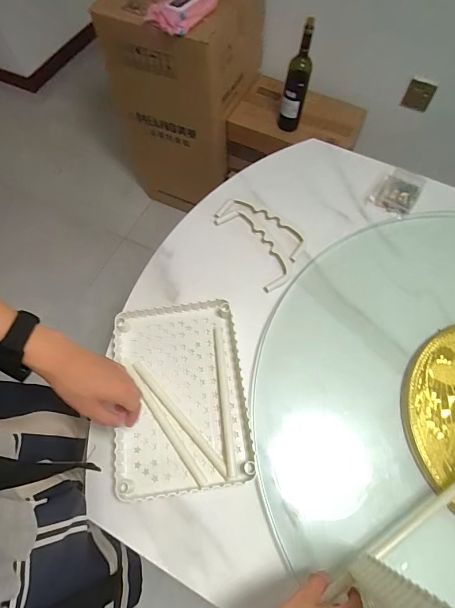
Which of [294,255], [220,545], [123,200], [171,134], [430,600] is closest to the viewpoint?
[430,600]

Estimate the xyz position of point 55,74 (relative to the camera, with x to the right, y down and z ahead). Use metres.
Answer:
(-1.041, -1.387, 2.129)

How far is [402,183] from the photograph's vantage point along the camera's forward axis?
0.742 m

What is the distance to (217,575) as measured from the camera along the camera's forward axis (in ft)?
1.525

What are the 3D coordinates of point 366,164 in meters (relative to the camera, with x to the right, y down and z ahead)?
(0.301, -0.302, 0.764)

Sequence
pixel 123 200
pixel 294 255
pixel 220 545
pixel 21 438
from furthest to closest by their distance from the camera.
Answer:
pixel 123 200
pixel 294 255
pixel 220 545
pixel 21 438

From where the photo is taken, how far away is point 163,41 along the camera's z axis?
101.3 cm

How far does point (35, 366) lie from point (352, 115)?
1277mm

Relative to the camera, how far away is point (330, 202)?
708mm

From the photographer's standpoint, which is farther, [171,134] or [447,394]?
[171,134]

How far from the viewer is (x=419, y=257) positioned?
677 mm

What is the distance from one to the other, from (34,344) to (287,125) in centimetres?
114.8

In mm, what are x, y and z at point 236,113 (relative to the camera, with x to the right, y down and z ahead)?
(31, -661, 1224)

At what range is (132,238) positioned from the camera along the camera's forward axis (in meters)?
1.659

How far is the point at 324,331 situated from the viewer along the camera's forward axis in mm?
610

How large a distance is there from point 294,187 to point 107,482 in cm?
61.3

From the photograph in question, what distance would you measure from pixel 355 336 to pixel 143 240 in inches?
49.70

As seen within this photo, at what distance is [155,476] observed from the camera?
1.676 feet

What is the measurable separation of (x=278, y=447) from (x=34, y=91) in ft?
8.671

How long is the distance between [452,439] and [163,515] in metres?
0.433

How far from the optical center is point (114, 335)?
1.896 ft

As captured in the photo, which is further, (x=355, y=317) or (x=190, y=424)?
(x=355, y=317)

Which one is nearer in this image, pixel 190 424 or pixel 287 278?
pixel 190 424
